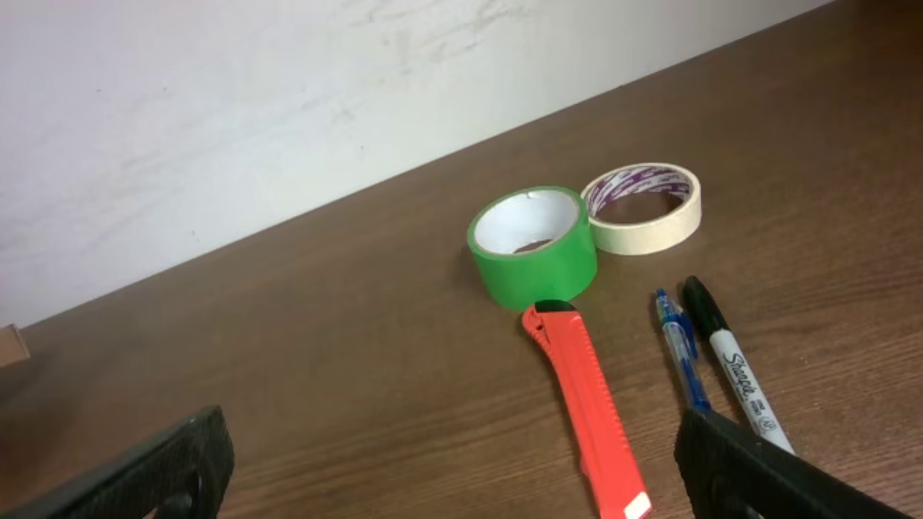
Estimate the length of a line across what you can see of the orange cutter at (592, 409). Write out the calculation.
True span: about 2.5 cm
Endpoints: (570, 418), (613, 402)
Span in pixels = sqrt((613 - 570)^2 + (418 - 402)^2) = 46 px
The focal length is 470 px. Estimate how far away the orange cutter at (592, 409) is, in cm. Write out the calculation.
Depth = focal length * true span / span in pixels = 470 * 2.5 / 46 = 25.5 cm
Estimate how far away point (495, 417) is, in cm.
28.4
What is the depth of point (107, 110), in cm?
53.7
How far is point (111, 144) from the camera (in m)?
0.560
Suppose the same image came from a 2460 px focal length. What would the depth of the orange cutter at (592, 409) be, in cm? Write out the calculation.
Depth = focal length * true span / span in pixels = 2460 * 2.5 / 46 = 133.7 cm
